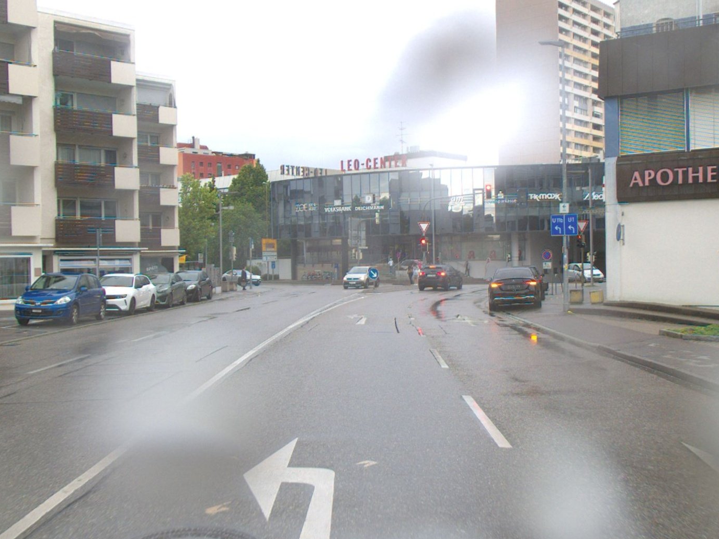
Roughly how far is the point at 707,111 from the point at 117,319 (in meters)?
21.1

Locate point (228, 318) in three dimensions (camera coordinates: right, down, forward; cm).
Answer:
(-419, 148, 2700)

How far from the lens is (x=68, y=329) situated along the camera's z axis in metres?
24.1

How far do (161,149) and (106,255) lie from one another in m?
15.2

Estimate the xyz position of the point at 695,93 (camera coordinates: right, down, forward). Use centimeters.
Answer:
(1153, -575, 2889)

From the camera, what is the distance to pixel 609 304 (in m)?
29.7

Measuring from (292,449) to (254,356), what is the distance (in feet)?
23.1

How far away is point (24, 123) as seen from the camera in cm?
3609

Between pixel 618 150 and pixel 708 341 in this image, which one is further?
pixel 618 150

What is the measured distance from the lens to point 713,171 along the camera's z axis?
28.3m

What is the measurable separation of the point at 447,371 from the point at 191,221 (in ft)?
199

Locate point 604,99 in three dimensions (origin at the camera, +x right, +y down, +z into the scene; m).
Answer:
(8.92, -5.93, 30.69)

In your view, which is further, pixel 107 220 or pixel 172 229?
pixel 172 229

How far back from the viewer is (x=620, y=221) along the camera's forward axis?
30.2 m

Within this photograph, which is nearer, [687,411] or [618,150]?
[687,411]

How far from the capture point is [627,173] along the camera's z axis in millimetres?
29829

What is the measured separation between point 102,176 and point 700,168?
32451 mm

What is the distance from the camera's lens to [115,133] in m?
46.3

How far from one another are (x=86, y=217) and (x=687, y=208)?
36.0 meters

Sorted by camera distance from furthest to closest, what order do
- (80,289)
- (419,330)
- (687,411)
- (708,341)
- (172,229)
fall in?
1. (172,229)
2. (80,289)
3. (419,330)
4. (708,341)
5. (687,411)

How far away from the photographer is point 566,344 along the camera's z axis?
56.9ft

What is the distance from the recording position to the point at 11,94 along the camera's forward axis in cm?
3441

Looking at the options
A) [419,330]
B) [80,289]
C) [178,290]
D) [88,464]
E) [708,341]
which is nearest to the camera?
[88,464]
